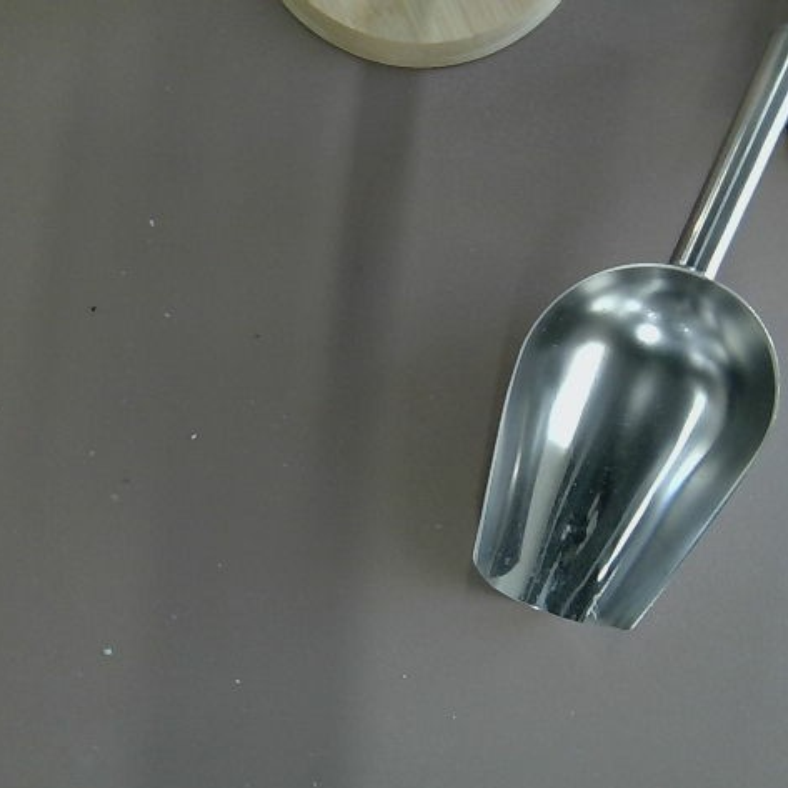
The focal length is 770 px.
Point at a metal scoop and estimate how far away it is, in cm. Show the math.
Position in the image: (640, 398)
Endpoints: (601, 273), (777, 390)
Size in the image = √((777 − 601)² + (390 − 273)²) = 211 px
True size ≈ 7.9 cm
Distance = focal length × true size ÷ size in the image = 770 × 7.9 ÷ 211 = 28.8 cm
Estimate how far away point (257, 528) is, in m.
0.326
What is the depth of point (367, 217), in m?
0.330
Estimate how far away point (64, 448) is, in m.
0.325
